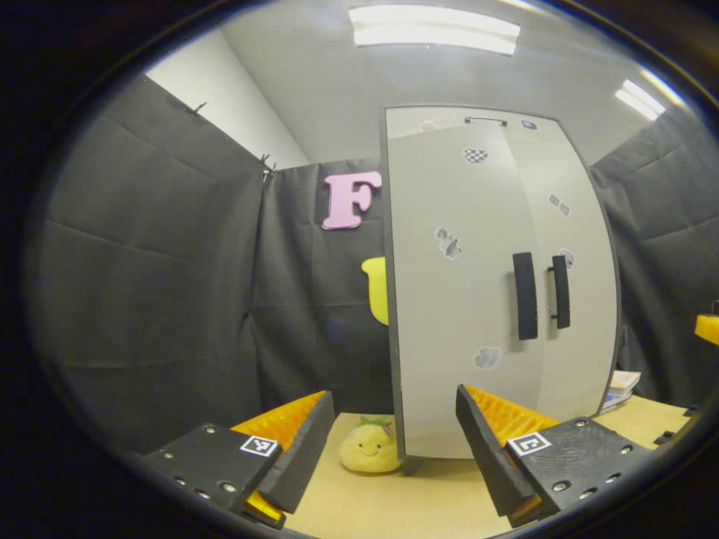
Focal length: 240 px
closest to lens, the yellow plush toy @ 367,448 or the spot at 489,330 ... the spot at 489,330
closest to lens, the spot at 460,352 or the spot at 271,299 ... the spot at 460,352
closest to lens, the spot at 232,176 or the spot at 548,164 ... the spot at 548,164
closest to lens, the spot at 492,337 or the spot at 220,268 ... the spot at 492,337
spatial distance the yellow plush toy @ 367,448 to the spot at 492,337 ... 49 cm
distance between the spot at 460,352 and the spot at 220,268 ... 93 cm
